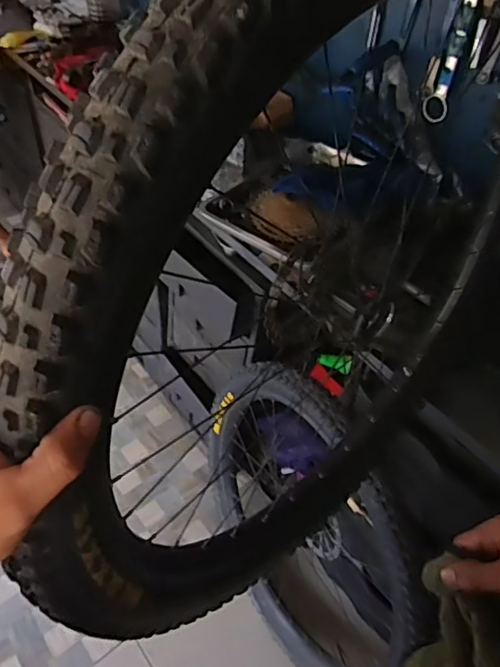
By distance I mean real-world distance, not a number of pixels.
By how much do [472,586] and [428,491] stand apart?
1.483ft

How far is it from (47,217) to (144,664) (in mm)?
1377

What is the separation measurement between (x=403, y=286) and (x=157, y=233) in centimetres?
77.9

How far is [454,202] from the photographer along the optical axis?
1.117 meters

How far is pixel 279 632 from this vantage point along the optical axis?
54.33 inches

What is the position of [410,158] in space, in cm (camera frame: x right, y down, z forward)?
(33.5, -36.5, 113.0)

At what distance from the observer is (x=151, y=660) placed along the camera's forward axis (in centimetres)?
135.8

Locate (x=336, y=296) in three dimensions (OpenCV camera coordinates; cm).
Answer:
(8.9, -3.9, 56.7)

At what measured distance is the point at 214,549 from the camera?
0.601 metres

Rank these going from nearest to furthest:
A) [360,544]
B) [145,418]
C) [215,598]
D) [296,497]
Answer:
[215,598] → [296,497] → [360,544] → [145,418]

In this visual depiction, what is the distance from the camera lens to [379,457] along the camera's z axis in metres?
0.977

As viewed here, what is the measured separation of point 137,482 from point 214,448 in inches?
14.05

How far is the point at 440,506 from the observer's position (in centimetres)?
92.2

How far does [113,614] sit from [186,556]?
11.5cm

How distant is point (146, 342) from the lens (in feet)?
5.912

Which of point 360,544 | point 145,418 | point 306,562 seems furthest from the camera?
point 145,418

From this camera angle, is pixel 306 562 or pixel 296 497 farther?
pixel 306 562

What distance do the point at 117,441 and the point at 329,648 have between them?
0.872 meters

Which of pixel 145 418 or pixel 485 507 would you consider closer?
pixel 485 507

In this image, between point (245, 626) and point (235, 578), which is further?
point (245, 626)

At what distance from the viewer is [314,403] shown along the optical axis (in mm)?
1042

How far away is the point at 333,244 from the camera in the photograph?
101.4 centimetres

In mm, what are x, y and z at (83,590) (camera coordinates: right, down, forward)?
(-115, 177, 402)
